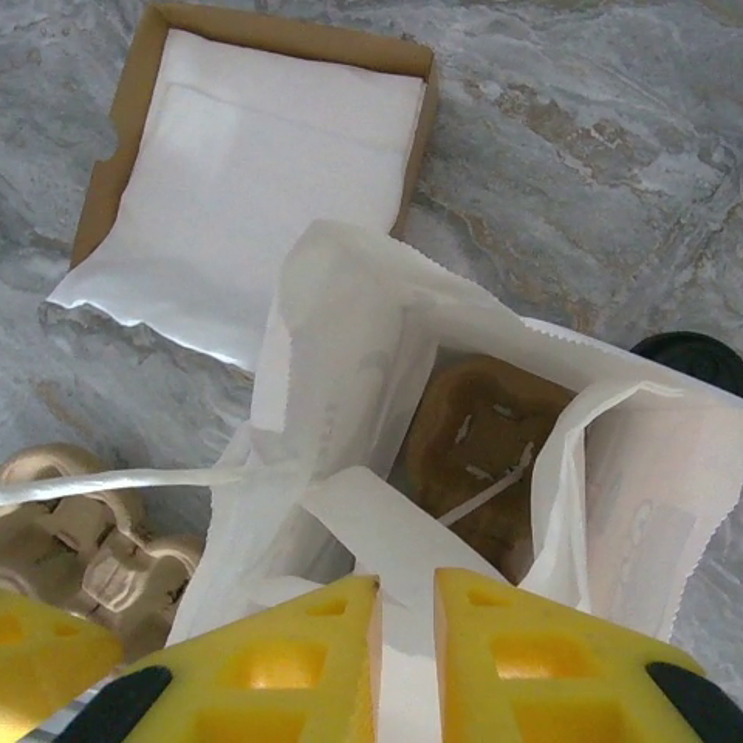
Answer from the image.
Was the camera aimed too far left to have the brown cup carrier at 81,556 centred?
no
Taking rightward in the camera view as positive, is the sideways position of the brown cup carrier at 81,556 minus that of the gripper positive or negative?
negative
